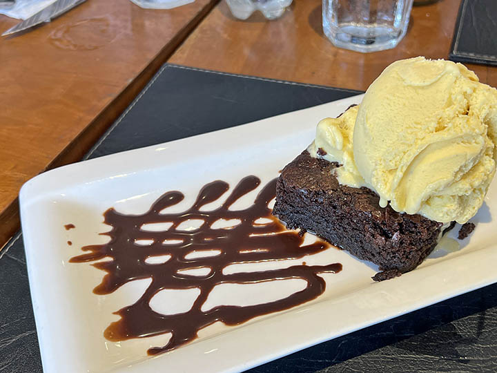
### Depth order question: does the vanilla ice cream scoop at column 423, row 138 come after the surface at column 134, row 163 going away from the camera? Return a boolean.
False

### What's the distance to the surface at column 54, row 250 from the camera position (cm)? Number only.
27.9

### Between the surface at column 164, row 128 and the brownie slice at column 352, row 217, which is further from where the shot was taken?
surface at column 164, row 128

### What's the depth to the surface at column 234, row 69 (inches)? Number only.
16.7

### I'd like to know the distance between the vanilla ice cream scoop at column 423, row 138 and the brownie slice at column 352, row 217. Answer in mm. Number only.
44

